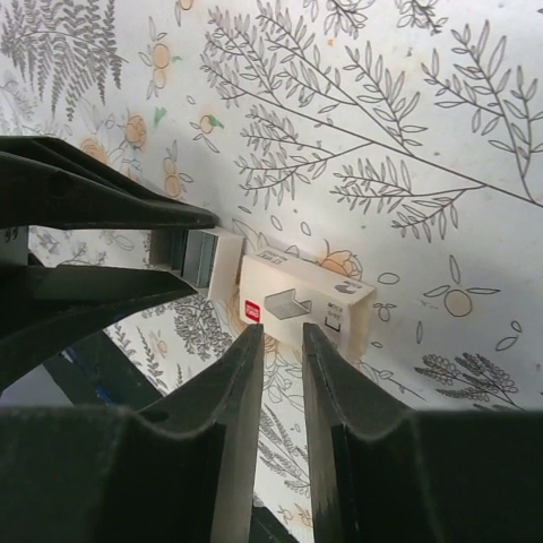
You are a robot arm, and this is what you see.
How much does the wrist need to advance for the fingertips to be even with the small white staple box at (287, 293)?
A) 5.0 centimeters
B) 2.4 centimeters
B
